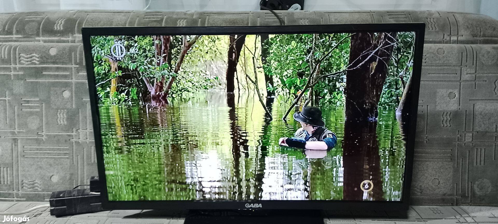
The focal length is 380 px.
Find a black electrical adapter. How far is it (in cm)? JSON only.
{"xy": [75, 201], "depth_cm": 91.6}
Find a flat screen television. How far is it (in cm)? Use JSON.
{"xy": [254, 115], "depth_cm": 80.2}
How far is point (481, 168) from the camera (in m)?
0.958
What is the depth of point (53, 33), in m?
0.959
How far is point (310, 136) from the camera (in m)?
0.804
